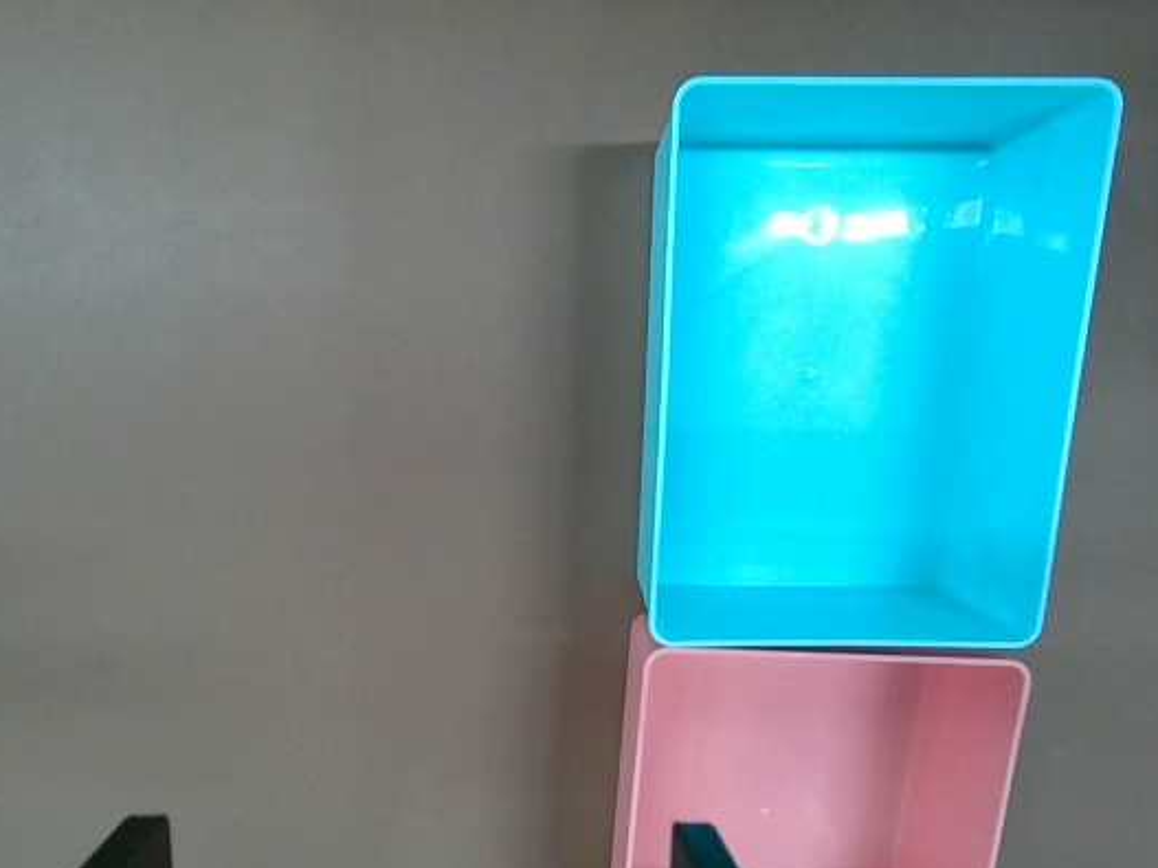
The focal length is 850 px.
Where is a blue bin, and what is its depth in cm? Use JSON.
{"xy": [877, 242], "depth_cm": 56.5}
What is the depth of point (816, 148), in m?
0.55
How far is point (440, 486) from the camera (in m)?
0.60
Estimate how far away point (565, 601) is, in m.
0.62
